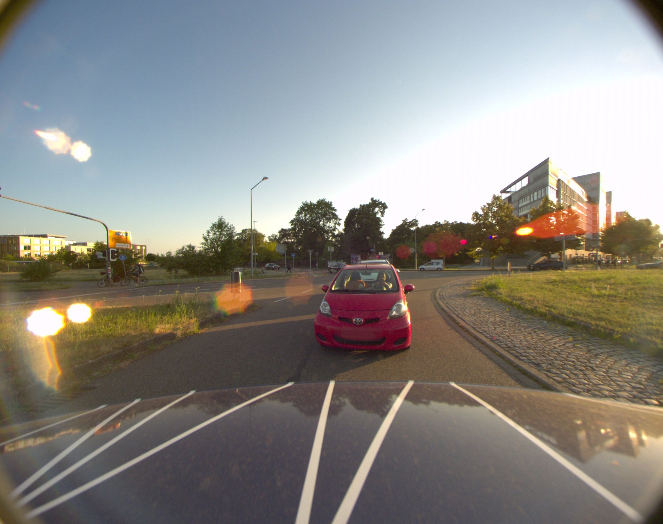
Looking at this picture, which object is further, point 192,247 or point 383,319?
point 192,247

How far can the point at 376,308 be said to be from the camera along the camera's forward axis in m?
3.83

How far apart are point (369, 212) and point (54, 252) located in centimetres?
10734

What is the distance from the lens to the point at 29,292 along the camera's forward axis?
685 inches

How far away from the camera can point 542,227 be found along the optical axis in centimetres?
3848

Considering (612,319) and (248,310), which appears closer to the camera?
(612,319)

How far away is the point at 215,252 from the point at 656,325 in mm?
32763

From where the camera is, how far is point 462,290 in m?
11.2

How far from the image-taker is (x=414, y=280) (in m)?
18.9

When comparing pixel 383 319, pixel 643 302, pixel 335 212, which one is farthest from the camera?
pixel 335 212

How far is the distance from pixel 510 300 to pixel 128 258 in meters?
33.0

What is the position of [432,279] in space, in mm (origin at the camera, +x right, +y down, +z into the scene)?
(8227, 1197, 19135)

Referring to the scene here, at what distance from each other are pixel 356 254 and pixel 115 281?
4064 cm

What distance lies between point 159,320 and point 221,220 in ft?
88.6

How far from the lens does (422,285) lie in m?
15.0

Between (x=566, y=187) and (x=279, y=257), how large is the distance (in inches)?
3728

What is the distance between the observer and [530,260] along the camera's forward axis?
59297 mm

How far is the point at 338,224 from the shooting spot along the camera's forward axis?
233ft

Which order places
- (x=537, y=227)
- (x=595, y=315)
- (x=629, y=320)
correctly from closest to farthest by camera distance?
(x=629, y=320)
(x=595, y=315)
(x=537, y=227)

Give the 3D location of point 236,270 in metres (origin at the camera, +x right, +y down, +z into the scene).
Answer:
(-12.98, 0.82, 31.33)

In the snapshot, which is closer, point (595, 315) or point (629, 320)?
point (629, 320)

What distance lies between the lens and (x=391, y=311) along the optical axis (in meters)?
3.79

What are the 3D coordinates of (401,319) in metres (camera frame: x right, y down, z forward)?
(1.09, 0.88, 3.70)
